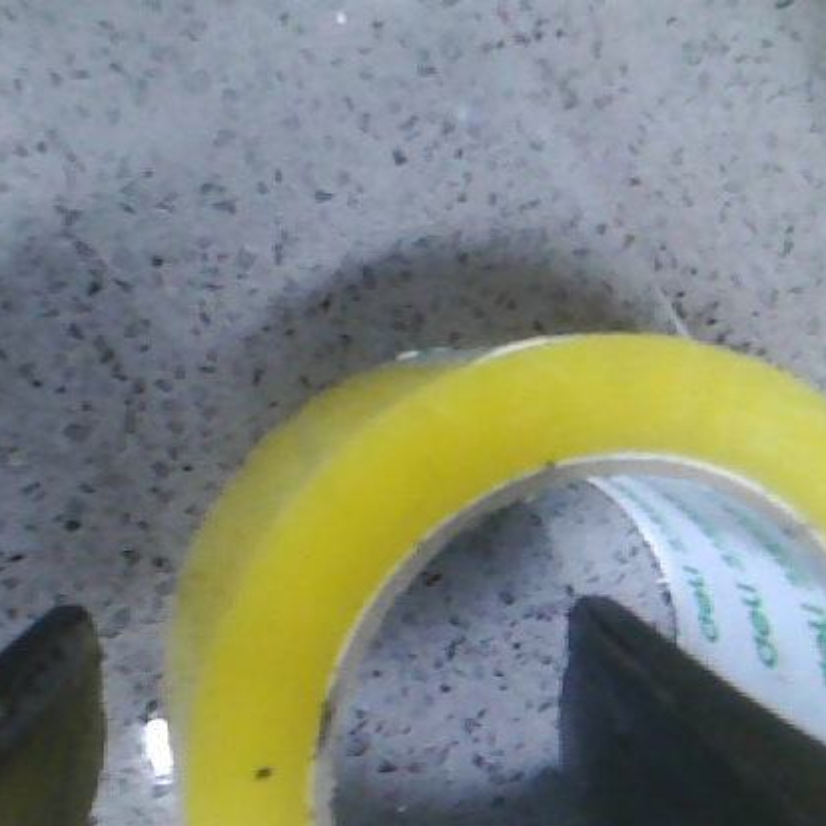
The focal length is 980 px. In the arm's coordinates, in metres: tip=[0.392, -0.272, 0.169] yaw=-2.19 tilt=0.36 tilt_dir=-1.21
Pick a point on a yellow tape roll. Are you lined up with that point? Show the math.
Yellow tape roll: pixel (356, 489)
Going straight down, the gripper lands at: (328, 718)
Gap right in the image ≈ 0.001 m
Gap up in the image ≈ 0.028 m
Image right, in the arm's axes = (cos(yaw), sin(yaw)) = (cos(-2.19), sin(-2.19)) = (-0.580, -0.814)
Image up, in the arm's axes = (-sin(yaw), cos(yaw)) = (0.814, -0.580)
Move = gap right × image right + gap up × image up = 0.001 × (-0.580, -0.814) + 0.028 × (0.814, -0.580) = (0.022, -0.017) m
New position = tip + move = (0.392, -0.272) + (0.022, -0.017) = (0.414, -0.289) m
Distance to move = √(0.022² + (-0.017)²) = 0.028 m
Lined up (within 0.02 m)? 0.028 ≥ 0.02, so no
